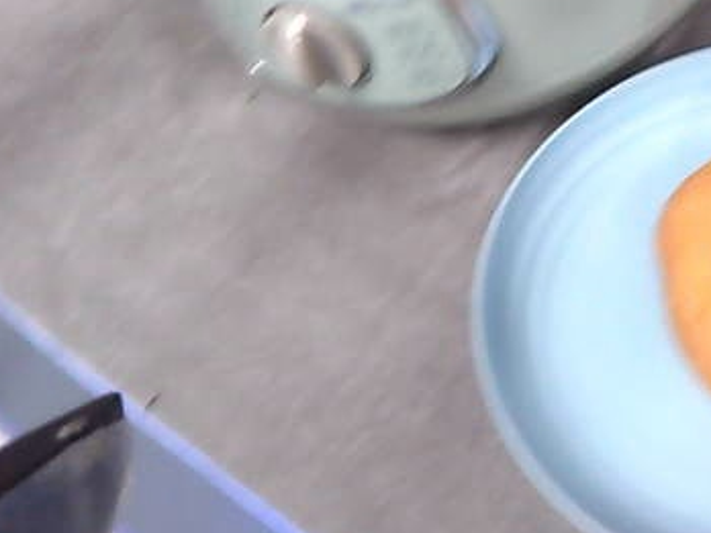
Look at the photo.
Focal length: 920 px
<question>Need the left-right offset of the plate at (603, 346) wrt the fingertips. (Unit: mm) Leave out the unit. Use signs: + is right.</question>
<answer>54</answer>
<question>How much more forward travel do the fingers need to be level with the plate at (603, 346)? (Unit: mm) Leave out the unit.</question>
<answer>182</answer>
